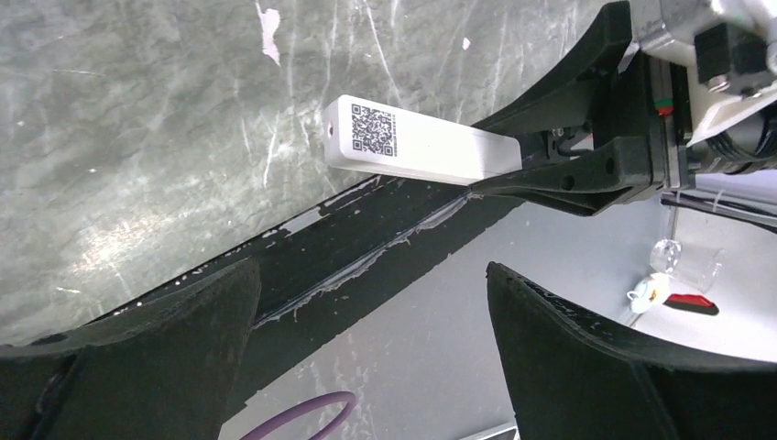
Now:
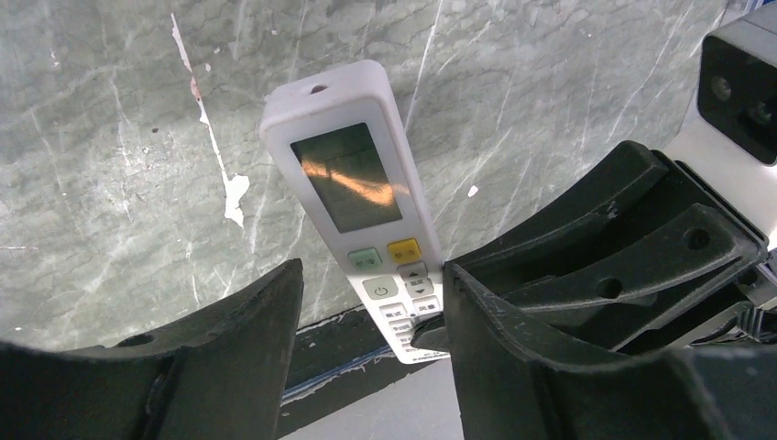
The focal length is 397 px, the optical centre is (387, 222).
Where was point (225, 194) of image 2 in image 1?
[261, 28]
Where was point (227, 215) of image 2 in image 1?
[265, 51]
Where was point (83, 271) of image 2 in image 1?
[146, 105]
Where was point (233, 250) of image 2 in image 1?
[274, 92]
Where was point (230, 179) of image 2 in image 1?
[263, 11]
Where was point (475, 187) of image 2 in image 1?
[467, 39]
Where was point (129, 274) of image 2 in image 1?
[186, 112]
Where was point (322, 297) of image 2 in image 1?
hidden
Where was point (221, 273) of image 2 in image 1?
[266, 118]
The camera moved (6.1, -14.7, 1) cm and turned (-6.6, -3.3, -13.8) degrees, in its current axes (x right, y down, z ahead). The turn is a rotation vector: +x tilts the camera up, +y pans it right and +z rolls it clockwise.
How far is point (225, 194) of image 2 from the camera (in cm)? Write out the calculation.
Same point in image 1: (261, 28)
Lens distortion: small
With the camera's turn undone = (261, 28) rotated by (6.6, 3.3, 13.8) degrees = (336, -53)
Parallax in y = -53 - 194 = -247 px
Pixels from centre = -53 - 222 = -275 px
Depth = (focal length * move down - pixels from centre * move ahead) / parallax = (397 * (-14.7) - (-275) * 1) / (-247) = (-5835.9 - (-275)) / (-247) = -5560.9 / (-247) = 22.5 cm
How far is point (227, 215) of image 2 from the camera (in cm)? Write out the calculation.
Same point in image 1: (265, 51)
Lens distortion: small
With the camera's turn undone = (265, 51) rotated by (6.6, 3.3, 13.8) degrees = (334, -26)
Parallax in y = -26 - 215 = -241 px
Pixels from centre = -26 - 222 = -248 px
Depth = (focal length * move down - pixels from centre * move ahead) / parallax = (397 * (-14.7) - (-248) * 1) / (-241) = (-5835.9 - (-248)) / (-241) = -5587.9 / (-241) = 23.2 cm
